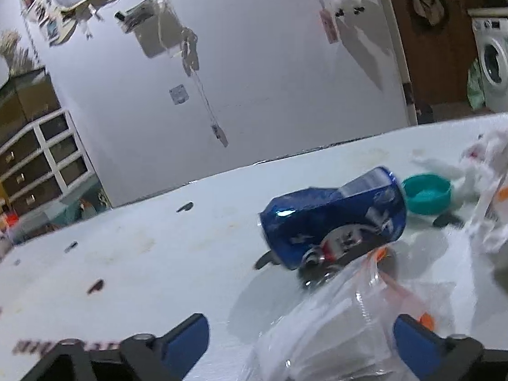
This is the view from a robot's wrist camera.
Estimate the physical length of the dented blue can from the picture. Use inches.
around 4.0 inches
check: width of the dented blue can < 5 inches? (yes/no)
yes
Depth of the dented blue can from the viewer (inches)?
around 9.2 inches
